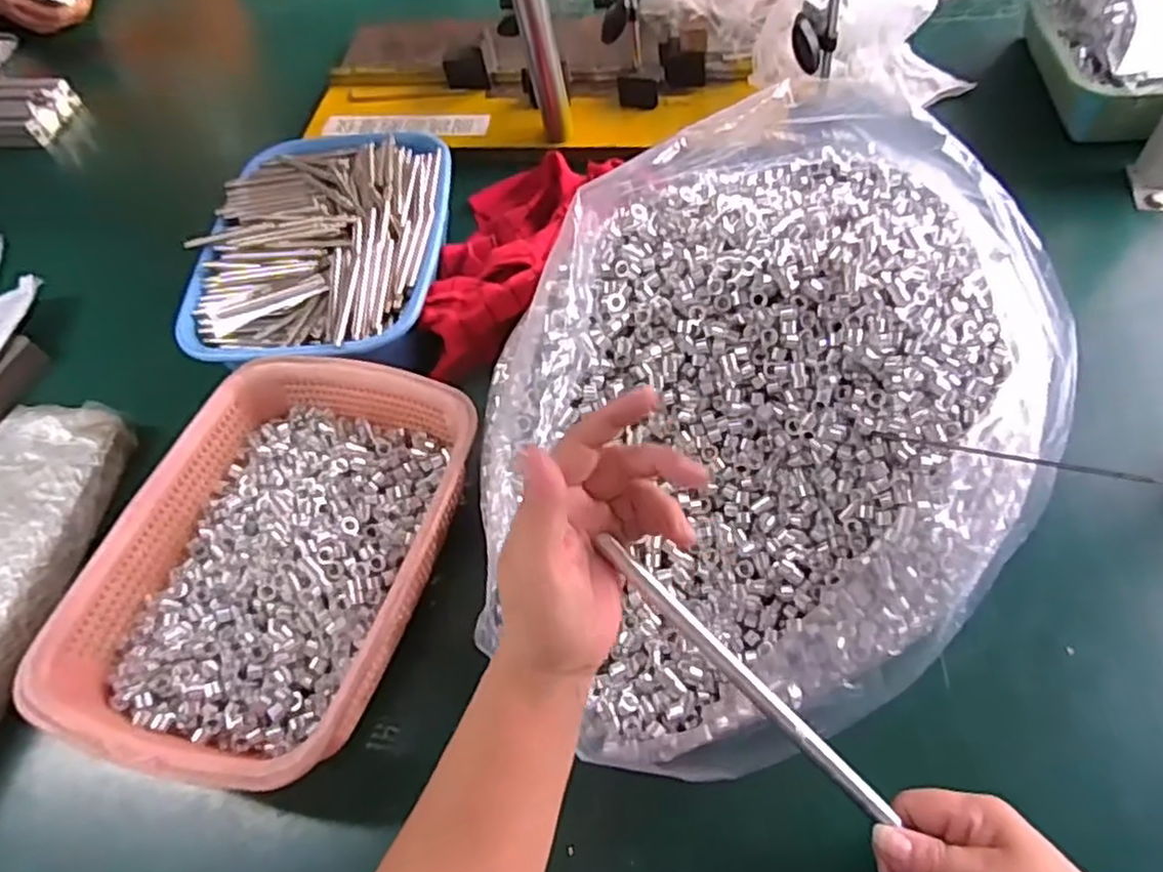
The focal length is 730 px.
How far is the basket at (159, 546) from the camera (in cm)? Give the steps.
Opposite edges: (356, 360), (147, 775)
True size ≈ 33.4 cm
Apparent size = √((356 - 147)² + (775 - 360)²) = 465 px
Distance = focal length × true size / apparent size = 730 × 33.4 / 465 = 52.4 cm
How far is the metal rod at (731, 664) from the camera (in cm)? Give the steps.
Opposite edges: (597, 539), (893, 826)
True size ≈ 22.0 cm
Apparent size = √((893 - 597)² + (826 - 539)²) = 412 px
Distance = focal length × true size / apparent size = 730 × 22.0 / 412 = 39.0 cm
